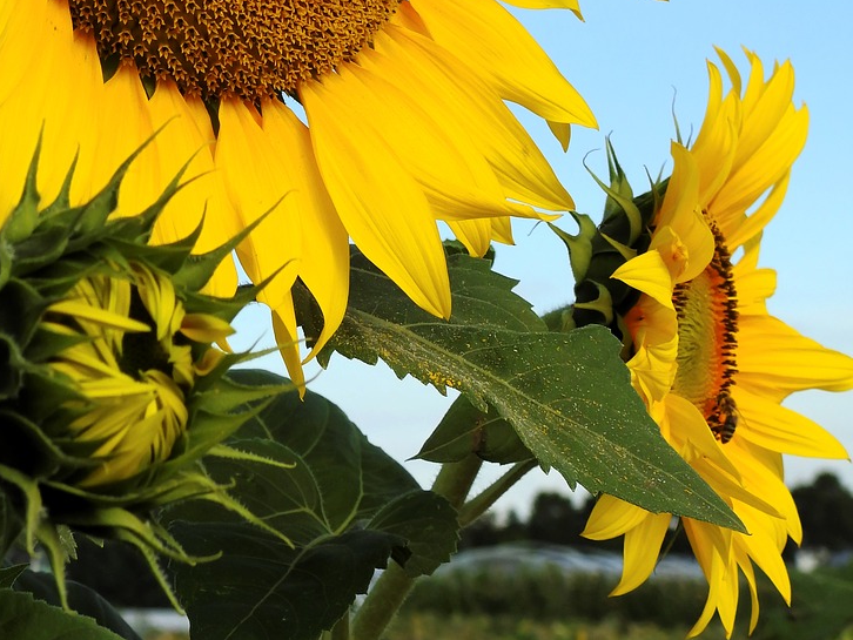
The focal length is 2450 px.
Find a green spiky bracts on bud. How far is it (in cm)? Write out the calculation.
Position in the image: (96, 369)
Edge pixels: (64, 192), (150, 558)
Span in pixels = sqrt((150 - 64)^2 + (558 - 192)^2) = 376 px
Actual span: about 8.3 cm
Distance = focal length * actual span / span in pixels = 2450 * 8.3 / 376 = 54.1 cm
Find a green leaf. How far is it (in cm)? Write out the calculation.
Position in the image: (529, 383)
Edge pixels: (354, 275), (741, 527)
Span in pixels = sqrt((741 - 354)^2 + (527 - 275)^2) = 462 px
Actual span: about 13.3 cm
Distance = focal length * actual span / span in pixels = 2450 * 13.3 / 462 = 70.5 cm
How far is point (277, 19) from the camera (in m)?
0.778
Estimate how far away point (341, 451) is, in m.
0.869
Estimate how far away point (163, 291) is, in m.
0.544
